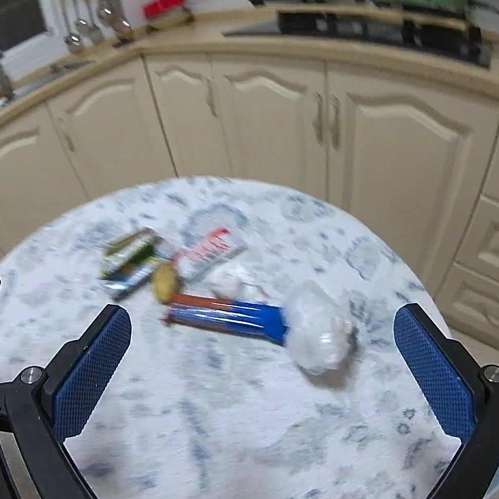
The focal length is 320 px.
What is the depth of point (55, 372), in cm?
6.5
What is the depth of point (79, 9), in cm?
124.7
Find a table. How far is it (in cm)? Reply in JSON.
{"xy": [216, 443], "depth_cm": 18.3}
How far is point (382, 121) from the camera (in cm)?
67.3
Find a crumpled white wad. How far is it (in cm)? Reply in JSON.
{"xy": [317, 332], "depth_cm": 19.9}
